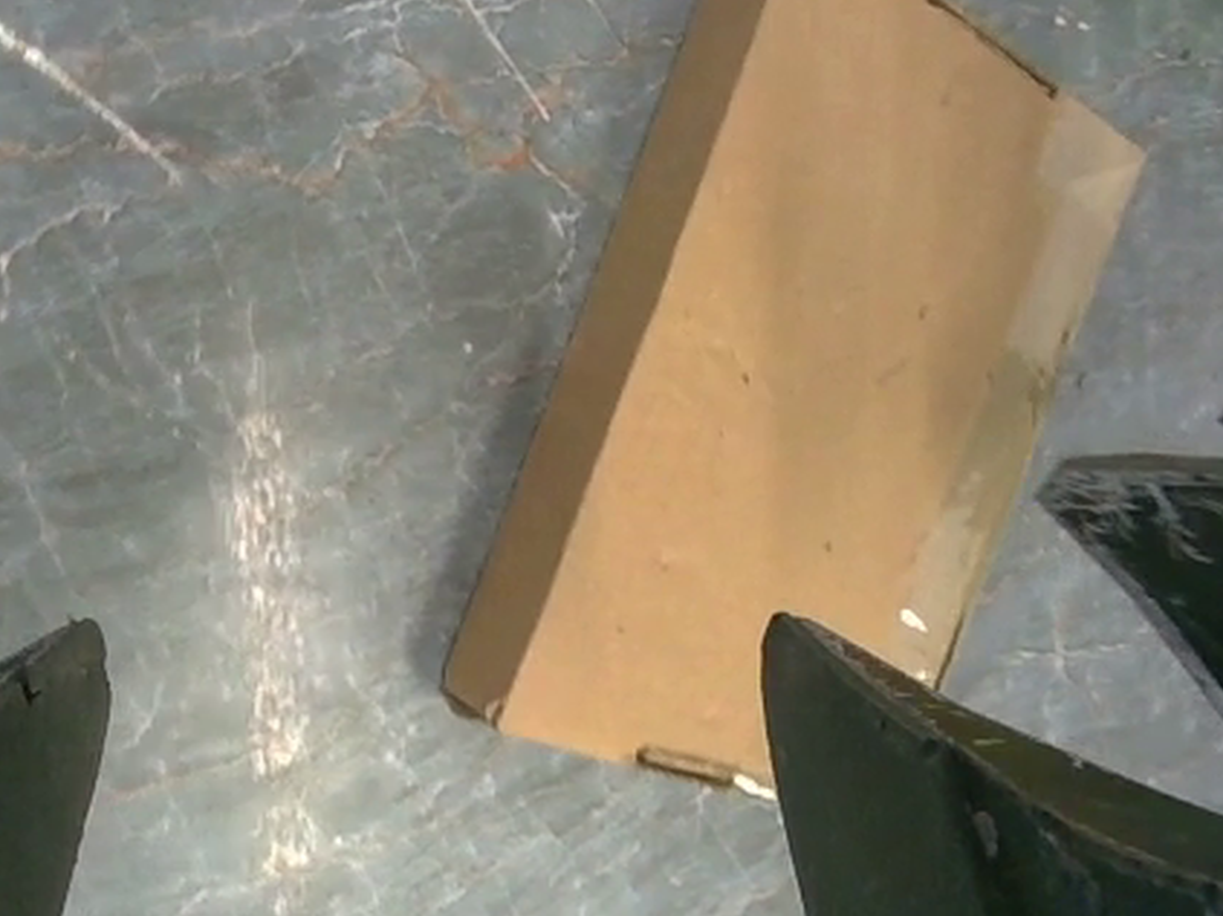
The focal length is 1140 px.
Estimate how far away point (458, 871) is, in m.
0.293
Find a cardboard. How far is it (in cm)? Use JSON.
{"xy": [865, 232], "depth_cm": 27.2}
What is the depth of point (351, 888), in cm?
28.1
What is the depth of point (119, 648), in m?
0.245
